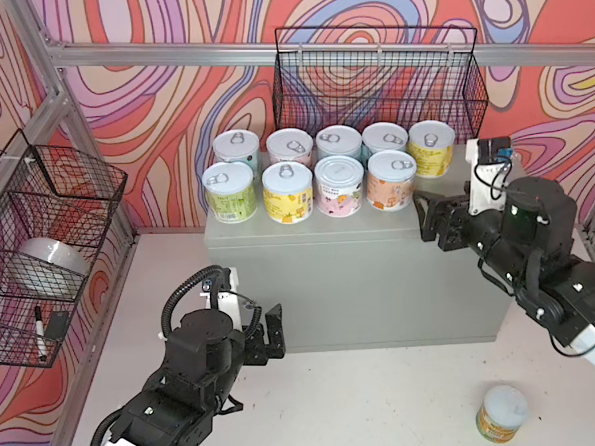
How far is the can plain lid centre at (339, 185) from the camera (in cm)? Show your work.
Endpoints: (339, 153), (339, 217)
Physical size ≈ 10.3 cm
Apparent size = 217 - 153 = 64 px
Focal length ≈ 490 px
Distance from the camera = focal length · physical size / apparent size = 490 · 10.3 / 64 = 78.9 cm
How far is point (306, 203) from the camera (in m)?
0.740
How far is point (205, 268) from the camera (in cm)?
51.0
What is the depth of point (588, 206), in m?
1.244
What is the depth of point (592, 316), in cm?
48.2
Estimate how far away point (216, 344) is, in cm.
53.5
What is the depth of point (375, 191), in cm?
75.6
